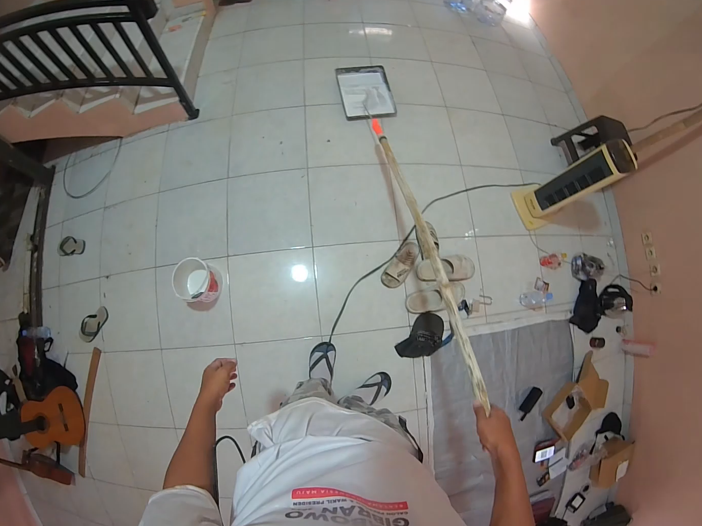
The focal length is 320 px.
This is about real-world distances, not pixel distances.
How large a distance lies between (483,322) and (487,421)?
3.334 ft

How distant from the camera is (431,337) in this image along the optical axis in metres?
1.355

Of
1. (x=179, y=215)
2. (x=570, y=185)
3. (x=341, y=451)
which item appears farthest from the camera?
(x=179, y=215)

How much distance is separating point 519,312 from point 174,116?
2147 mm

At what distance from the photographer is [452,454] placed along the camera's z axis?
1280mm

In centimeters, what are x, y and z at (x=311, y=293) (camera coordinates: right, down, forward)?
(-17.5, 13.6, 138.7)

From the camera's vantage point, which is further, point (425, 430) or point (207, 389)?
point (425, 430)

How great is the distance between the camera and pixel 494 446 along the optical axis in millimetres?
446

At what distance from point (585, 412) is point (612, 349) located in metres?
0.453

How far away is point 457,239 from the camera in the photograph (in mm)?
1498

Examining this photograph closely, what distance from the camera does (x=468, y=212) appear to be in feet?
5.007

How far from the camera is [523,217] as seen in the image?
1.534 metres

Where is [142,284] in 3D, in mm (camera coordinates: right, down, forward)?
(-1028, 75, 1300)

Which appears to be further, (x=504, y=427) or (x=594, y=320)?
(x=594, y=320)

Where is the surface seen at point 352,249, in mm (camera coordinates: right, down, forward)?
(7, -63, 1436)

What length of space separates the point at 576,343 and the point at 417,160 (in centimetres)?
138.0

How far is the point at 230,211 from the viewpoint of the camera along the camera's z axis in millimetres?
1414

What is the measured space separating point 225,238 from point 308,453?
1.204 m

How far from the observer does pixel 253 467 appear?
0.360m

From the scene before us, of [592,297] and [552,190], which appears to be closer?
[552,190]

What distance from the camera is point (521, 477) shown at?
37.9 cm

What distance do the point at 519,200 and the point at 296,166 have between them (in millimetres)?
1196

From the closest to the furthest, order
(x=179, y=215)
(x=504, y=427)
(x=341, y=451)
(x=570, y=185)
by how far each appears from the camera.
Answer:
(x=341, y=451) < (x=504, y=427) < (x=570, y=185) < (x=179, y=215)
